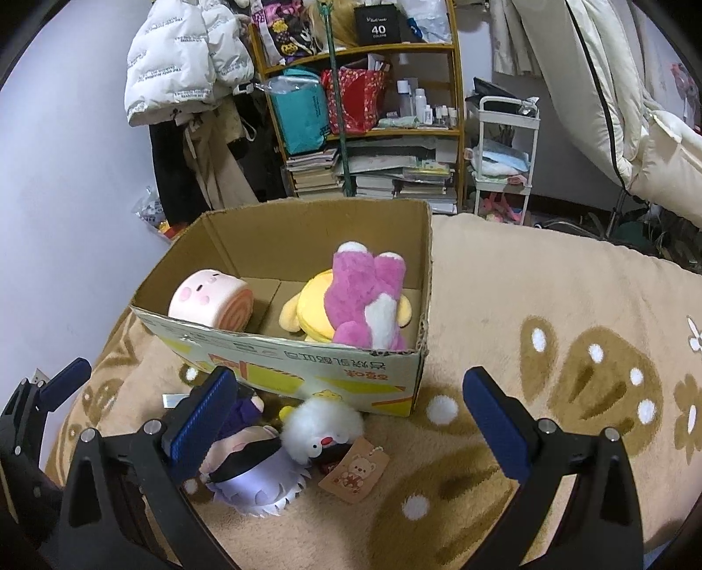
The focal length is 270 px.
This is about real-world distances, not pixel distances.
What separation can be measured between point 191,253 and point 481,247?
36.2cm

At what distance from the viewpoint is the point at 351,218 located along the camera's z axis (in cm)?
24.0

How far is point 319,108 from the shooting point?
786 mm

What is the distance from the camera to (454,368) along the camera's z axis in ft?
0.74

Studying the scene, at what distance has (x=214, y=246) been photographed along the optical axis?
29.5 cm

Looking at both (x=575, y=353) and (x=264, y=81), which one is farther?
(x=264, y=81)

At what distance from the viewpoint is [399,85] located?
75.5cm

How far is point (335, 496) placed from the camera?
6.54 inches

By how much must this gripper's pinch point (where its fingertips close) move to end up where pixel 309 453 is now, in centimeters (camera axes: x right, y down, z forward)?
(-2.9, 7.6, 3.3)

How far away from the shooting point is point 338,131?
31.37 inches

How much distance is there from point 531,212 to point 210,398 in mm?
1443

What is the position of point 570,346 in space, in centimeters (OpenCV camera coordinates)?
(22.8, 5.7, 20.6)

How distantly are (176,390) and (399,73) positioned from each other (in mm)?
1245

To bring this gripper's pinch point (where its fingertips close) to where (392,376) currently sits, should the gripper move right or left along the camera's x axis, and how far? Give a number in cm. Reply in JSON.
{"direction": "right", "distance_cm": 2.2}

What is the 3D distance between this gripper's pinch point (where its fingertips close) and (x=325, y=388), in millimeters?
63

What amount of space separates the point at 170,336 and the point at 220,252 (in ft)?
0.47

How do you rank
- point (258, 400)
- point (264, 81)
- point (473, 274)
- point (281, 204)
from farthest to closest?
point (264, 81)
point (473, 274)
point (281, 204)
point (258, 400)

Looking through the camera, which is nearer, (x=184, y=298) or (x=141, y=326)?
(x=184, y=298)

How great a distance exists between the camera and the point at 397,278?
202mm

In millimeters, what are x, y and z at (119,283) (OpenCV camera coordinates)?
(-1000, -32, 859)

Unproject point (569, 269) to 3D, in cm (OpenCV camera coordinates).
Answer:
(29.8, -2.9, 27.7)

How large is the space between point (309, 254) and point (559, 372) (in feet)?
0.94

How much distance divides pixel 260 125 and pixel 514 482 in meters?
1.29

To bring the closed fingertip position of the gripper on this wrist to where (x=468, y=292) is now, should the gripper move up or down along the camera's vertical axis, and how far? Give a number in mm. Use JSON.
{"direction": "up", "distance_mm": 35}

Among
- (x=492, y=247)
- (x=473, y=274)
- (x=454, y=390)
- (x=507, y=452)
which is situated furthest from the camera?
(x=492, y=247)

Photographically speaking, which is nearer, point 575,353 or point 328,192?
point 575,353

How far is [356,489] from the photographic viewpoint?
0.537ft
